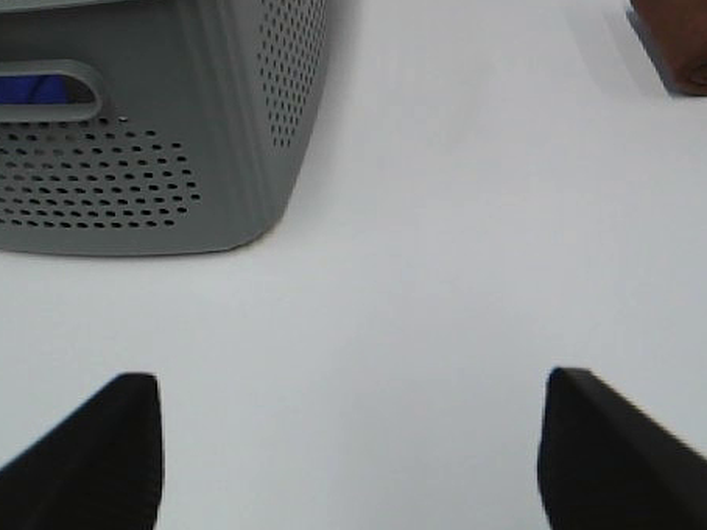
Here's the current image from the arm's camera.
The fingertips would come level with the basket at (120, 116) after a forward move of 26.9 cm.
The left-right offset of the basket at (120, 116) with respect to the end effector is 10.7 cm left.
